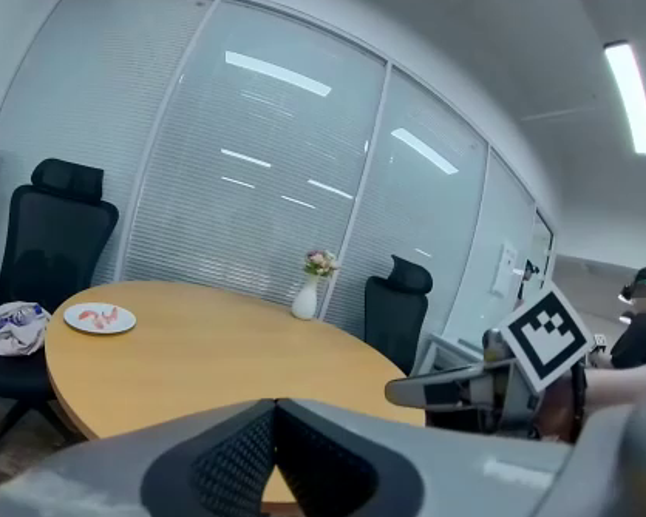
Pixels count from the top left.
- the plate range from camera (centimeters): 33.5
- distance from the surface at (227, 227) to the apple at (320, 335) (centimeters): Not in the image.
